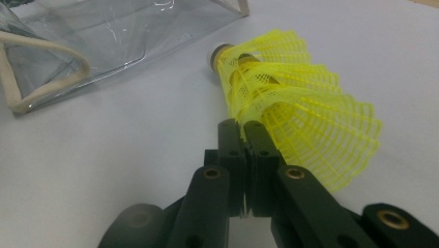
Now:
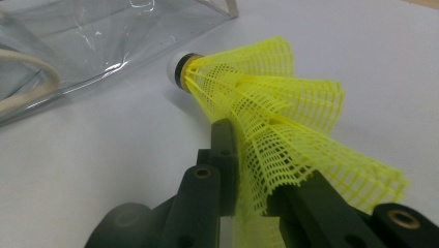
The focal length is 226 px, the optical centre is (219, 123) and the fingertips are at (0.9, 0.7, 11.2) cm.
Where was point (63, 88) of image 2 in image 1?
[91, 77]
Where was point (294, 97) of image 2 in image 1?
[301, 80]
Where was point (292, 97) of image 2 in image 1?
[299, 80]
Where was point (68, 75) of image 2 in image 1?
[96, 66]
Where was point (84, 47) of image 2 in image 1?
[111, 40]
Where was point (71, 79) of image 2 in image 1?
[98, 69]
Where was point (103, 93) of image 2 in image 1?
[126, 81]
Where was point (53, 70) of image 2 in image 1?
[85, 60]
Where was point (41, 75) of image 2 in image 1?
[73, 66]
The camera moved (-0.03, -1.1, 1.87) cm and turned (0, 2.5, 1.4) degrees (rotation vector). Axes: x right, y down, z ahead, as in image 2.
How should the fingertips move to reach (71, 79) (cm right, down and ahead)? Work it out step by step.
In image 1: (98, 69)
Lens distortion: small
With the camera's turn undone = (98, 69) rotated by (0, -2.5, -1.4) degrees = (84, 71)
Shift in x = 84 − 71 = 13 px
Pixels from centre = 84 − 219 = -135 px
Depth = (focal length × move right − pixels from centre × move ahead) ÷ shift = (226 × (-0.03) − (-135) × 1.87) ÷ 13 = (-6.78 − (-252.45)) ÷ 13 = 245.67 ÷ 13 = 18.9 cm
Right of the camera ≈ -12.5 cm
Down from the camera ≈ -3.8 cm
Offset = (right, down, depth) − fingertips = (-12.5, -3.8, 18.9) − (0.9, 0.7, 11.2) = (-13.4, -4.5, 7.7) cm
Between the fingers? no
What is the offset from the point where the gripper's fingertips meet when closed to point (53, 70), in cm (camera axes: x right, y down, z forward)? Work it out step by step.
In image 1: (85, 60)
Lens distortion: small
With the camera's turn undone = (85, 60) rotated by (0, -2.5, -1.4) degrees = (70, 62)
Shift in x = 70 − 53 = 17 px
Pixels from centre = 70 − 219 = -149 px
Depth = (focal length × move right − pixels from centre × move ahead) ÷ shift = (226 × (-0.03) − (-149) × 1.87) ÷ 17 = (-6.78 − (-278.63)) ÷ 17 = 271.85 ÷ 17 = 16.0 cm
Right of the camera ≈ -11.9 cm
Down from the camera ≈ -3.8 cm
Offset = (right, down, depth) − fingertips = (-11.9, -3.8, 16.0) − (0.9, 0.7, 11.2) = (-12.8, -4.5, 4.8) cm
Between the fingers? no
